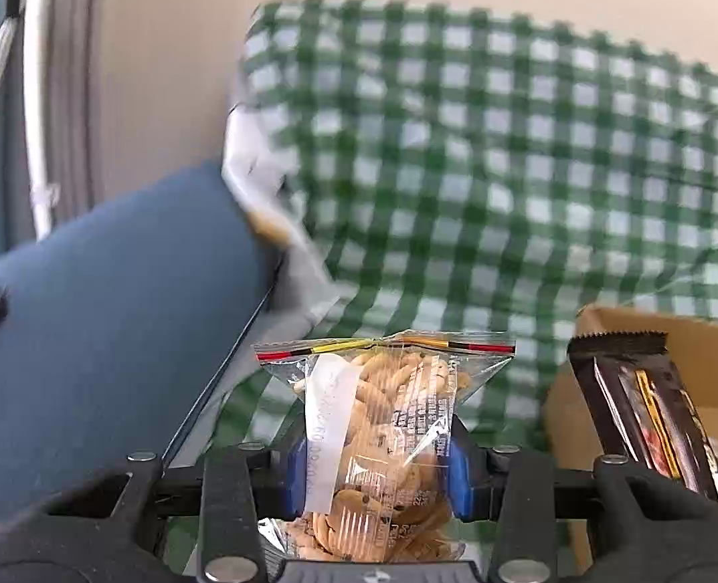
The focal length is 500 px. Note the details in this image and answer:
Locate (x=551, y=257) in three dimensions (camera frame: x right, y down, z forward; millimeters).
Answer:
(251, -46, 620)

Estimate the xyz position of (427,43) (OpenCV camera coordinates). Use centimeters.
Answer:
(9.1, -34.4, 62.3)

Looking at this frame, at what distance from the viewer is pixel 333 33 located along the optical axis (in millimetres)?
605

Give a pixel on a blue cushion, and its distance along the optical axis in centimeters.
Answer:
(78,339), 26.7 centimeters

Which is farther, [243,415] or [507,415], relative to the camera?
[507,415]

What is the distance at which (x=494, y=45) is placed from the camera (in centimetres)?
61.4

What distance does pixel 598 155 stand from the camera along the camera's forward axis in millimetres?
617

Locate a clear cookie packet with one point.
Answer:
(379,434)

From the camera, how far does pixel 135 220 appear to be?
41.1 cm

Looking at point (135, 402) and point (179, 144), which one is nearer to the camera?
point (135, 402)

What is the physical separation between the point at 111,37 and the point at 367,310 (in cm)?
75.1

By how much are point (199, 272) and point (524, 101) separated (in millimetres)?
481

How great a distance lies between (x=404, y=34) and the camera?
0.624 metres

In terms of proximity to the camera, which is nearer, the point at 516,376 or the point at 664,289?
the point at 516,376

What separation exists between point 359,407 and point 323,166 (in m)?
0.514

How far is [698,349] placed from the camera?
0.426 metres

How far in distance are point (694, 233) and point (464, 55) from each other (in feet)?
1.391

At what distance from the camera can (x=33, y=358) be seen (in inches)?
9.21

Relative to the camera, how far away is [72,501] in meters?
0.072
